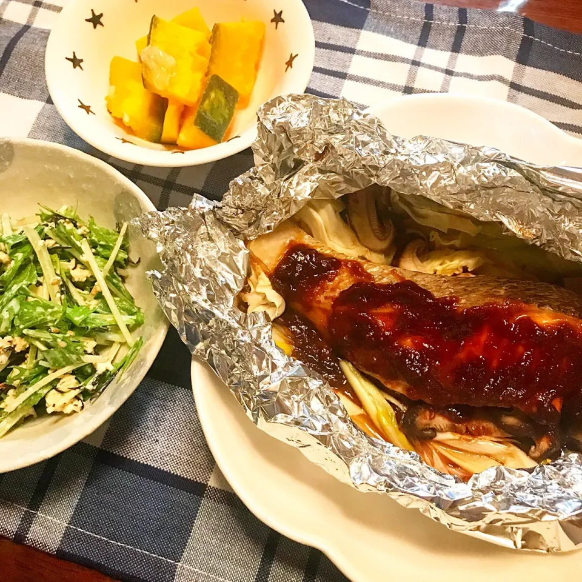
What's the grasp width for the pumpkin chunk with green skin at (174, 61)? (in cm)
About 3.2 centimeters
